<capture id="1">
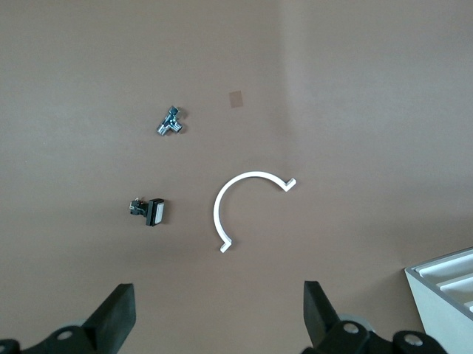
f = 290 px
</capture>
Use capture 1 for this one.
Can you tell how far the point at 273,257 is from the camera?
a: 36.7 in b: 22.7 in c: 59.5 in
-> b
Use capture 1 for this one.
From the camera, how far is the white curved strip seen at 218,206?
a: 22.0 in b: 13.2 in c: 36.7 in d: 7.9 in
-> a
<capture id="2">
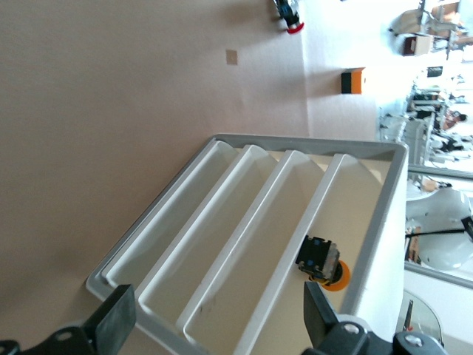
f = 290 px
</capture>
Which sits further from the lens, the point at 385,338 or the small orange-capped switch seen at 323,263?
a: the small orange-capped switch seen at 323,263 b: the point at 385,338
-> b
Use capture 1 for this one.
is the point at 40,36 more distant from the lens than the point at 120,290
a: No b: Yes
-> b
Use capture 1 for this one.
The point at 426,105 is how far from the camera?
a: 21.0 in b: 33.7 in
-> a
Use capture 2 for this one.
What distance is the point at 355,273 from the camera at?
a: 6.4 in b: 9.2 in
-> b
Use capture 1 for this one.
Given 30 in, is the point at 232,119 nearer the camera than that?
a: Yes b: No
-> a
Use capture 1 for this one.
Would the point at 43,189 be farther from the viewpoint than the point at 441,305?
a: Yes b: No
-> a
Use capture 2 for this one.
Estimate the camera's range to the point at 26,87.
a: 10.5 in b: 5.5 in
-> a
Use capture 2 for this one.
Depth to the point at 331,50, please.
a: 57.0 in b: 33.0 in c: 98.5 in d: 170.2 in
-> b
